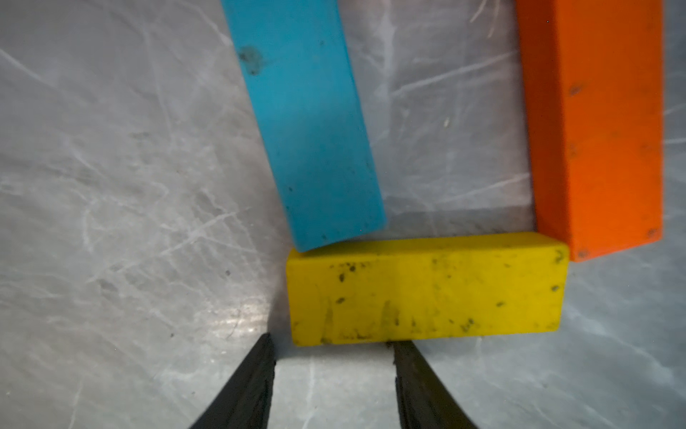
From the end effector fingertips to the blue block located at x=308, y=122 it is 7.9 cm.
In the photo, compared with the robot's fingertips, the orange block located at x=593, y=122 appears higher.
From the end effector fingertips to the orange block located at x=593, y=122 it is 10.9 cm.
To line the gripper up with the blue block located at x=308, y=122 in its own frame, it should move 0.9 cm left and 7.8 cm up.
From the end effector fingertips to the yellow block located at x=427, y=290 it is 4.3 cm.
